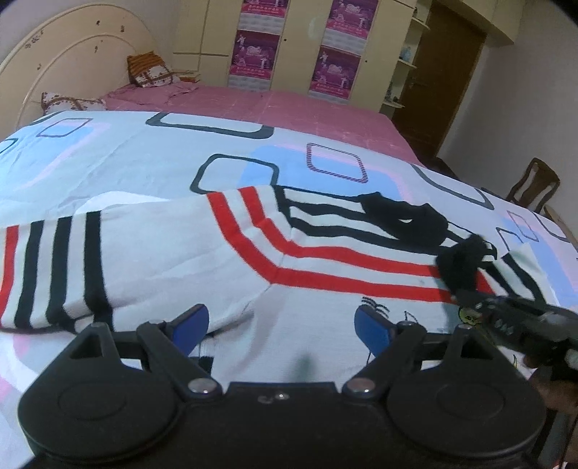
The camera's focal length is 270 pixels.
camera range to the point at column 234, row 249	0.8 ft.
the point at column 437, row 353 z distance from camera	0.3 ft.
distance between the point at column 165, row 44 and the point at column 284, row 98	3.9 ft.
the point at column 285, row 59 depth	6.3 ft.
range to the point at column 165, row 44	5.1 ft.
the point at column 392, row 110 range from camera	8.1 ft.
